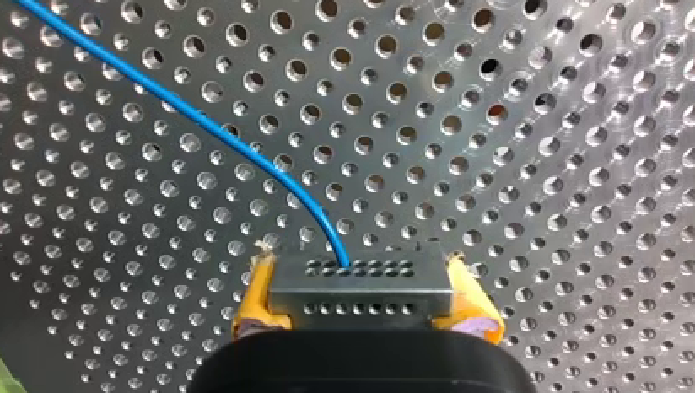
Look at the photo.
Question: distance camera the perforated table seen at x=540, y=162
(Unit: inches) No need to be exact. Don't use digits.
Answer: nine inches

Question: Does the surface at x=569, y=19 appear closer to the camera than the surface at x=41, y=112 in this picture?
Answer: yes

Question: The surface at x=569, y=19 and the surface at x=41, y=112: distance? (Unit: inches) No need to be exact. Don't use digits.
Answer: nine inches

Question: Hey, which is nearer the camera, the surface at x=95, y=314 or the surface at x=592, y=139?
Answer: the surface at x=592, y=139

